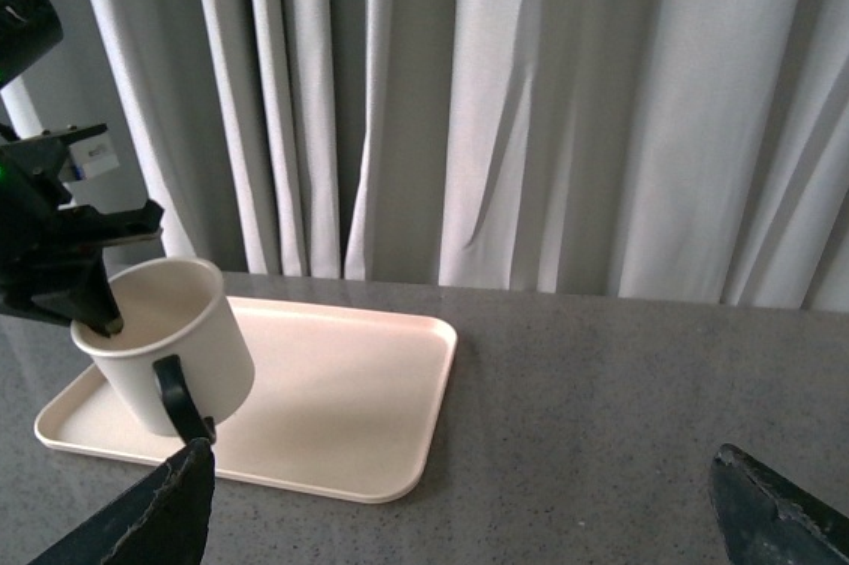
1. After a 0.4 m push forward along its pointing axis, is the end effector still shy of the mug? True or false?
false
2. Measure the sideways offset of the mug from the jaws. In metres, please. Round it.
left 0.14 m
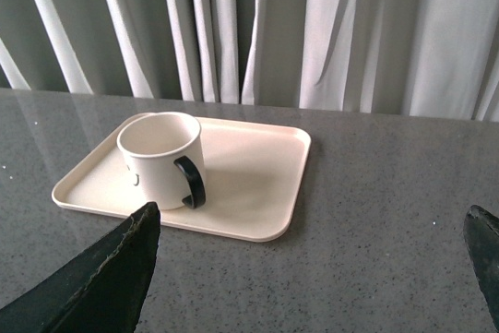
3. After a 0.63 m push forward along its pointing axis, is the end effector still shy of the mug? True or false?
false
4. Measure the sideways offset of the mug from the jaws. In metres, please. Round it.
left 0.16 m
